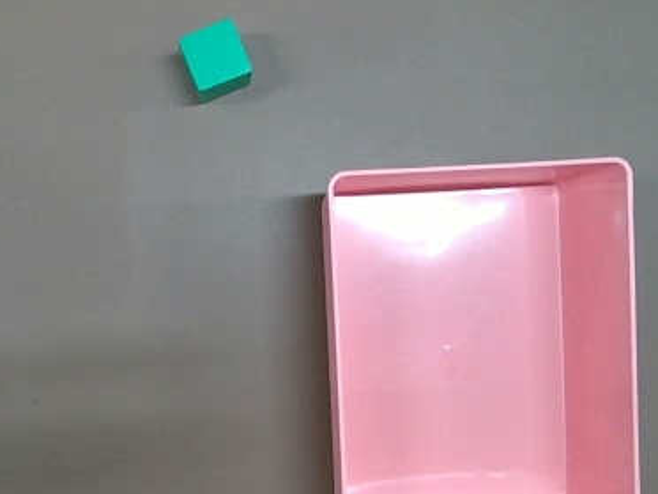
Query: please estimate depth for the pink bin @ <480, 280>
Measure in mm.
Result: 640 mm.
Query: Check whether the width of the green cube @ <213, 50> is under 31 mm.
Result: No.
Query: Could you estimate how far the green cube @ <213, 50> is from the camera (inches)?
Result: 22.9 in.
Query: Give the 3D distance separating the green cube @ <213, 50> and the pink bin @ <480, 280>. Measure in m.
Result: 0.322 m.
